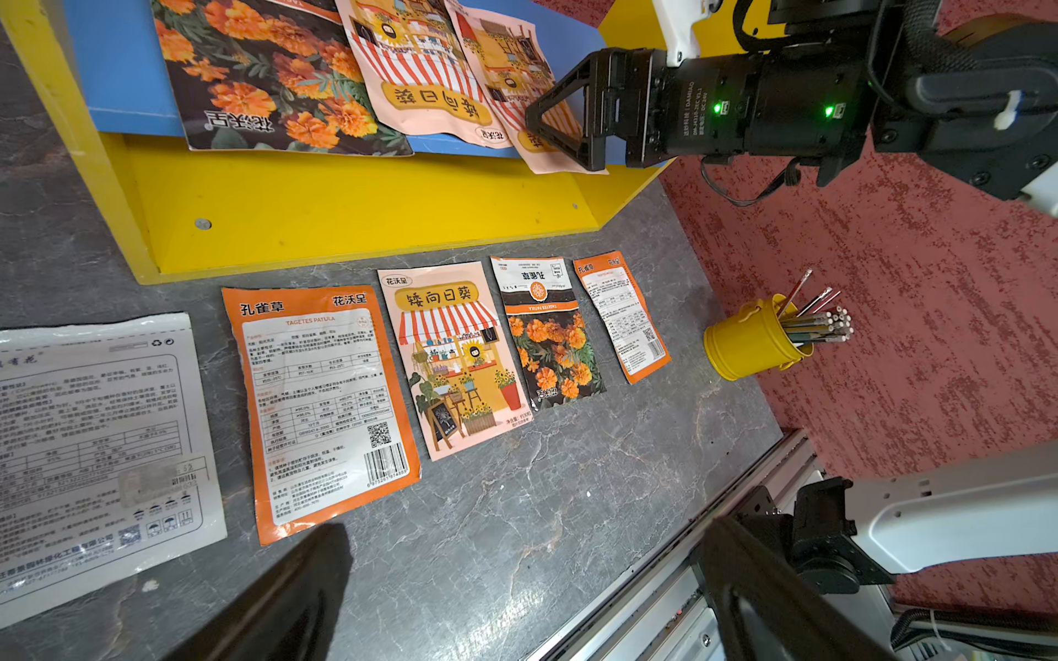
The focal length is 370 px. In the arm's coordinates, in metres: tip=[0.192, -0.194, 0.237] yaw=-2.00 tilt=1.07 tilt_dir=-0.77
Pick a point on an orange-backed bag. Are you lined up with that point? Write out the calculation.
Orange-backed bag: at (332, 442)
Going straight down, the gripper lands at: (359, 544)
Offset right in the picture ≈ -0.032 m
Offset up in the picture ≈ 0.065 m
Picture right, in the arm's axes = (cos(yaw), sin(yaw)) = (cos(-2.00), sin(-2.00)) = (-0.416, -0.909)
Picture up, in the arm's axes = (-sin(yaw), cos(yaw)) = (0.909, -0.416)
Move = offset right × picture right + offset up × picture up = -0.032 × (-0.416, -0.909) + 0.065 × (0.909, -0.416) = (0.072, 0.002) m
Target = tip + move = (0.192, -0.194) + (0.072, 0.002) = (0.264, -0.192) m
Distance to move = √(0.072² + 0.002²) = 0.072 m
Lined up (within 0.02 m)? 0.072 ≥ 0.02, so no
